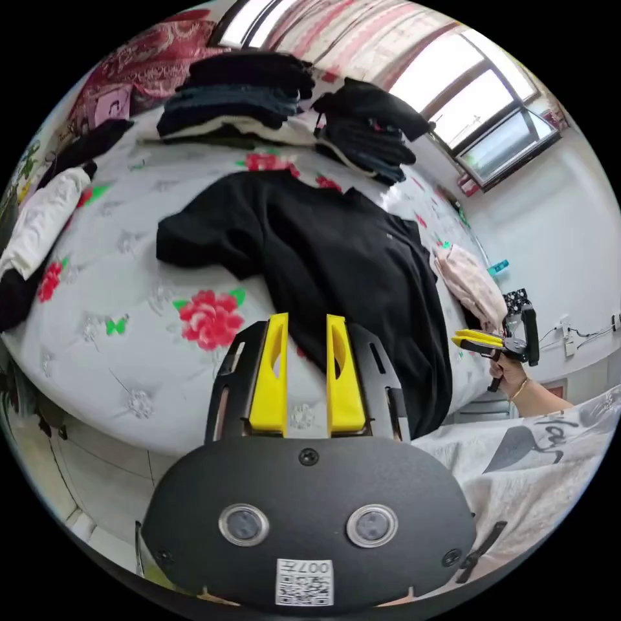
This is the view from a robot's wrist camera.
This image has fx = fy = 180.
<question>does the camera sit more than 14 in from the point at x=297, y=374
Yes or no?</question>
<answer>No.</answer>
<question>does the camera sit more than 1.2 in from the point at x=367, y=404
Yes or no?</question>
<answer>Yes.</answer>
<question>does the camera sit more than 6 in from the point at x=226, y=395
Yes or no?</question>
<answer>No.</answer>
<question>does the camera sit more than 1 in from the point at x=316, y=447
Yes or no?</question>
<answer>Yes.</answer>
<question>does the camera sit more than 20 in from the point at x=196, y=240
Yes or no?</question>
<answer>No.</answer>
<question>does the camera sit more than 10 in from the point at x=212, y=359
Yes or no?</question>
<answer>No.</answer>
